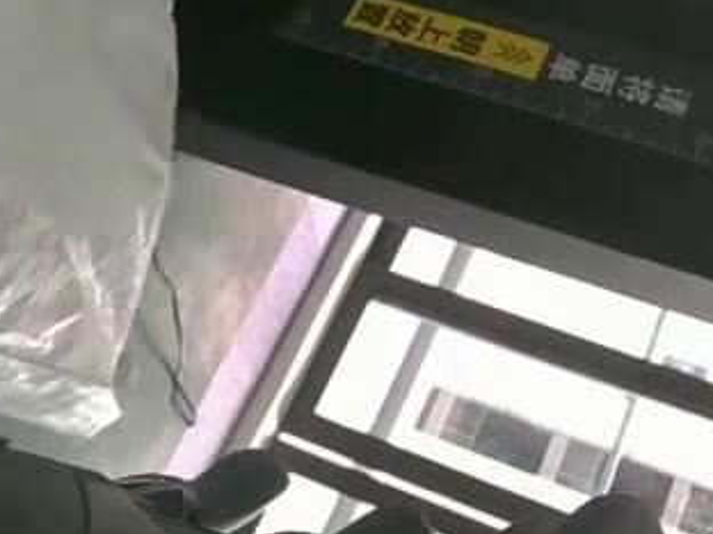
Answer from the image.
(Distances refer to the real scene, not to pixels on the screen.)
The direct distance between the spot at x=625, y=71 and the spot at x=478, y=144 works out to 75 mm.
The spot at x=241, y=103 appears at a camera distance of 460 mm.
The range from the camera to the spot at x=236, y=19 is 484 mm.
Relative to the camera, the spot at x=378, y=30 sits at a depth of 466 mm.
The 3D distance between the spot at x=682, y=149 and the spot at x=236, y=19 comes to 220 mm.
